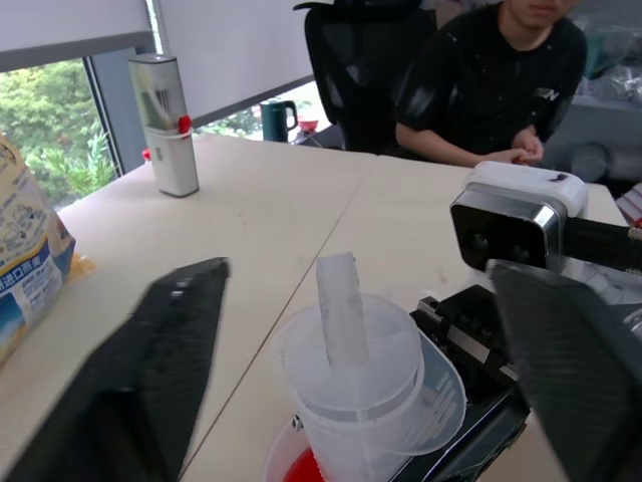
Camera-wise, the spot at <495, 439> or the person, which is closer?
spot at <495, 439>
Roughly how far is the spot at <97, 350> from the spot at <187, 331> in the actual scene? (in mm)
16
